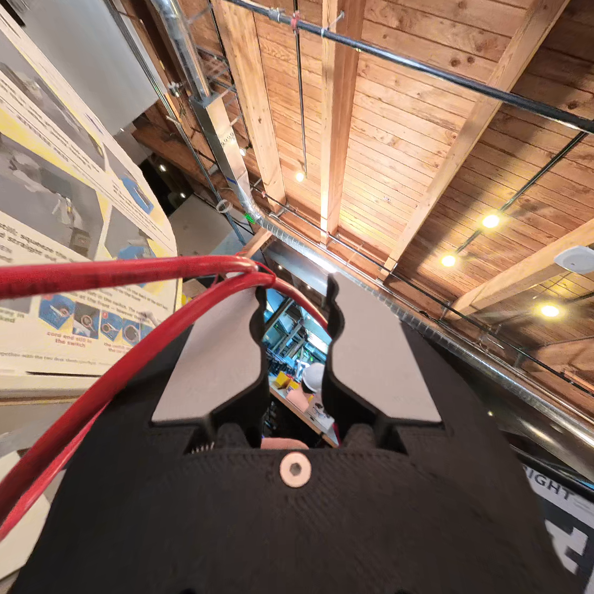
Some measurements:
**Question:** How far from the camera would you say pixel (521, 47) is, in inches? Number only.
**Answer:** 55.6

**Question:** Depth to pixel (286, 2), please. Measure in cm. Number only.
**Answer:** 226.4

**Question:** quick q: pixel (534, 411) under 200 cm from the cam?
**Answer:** nope

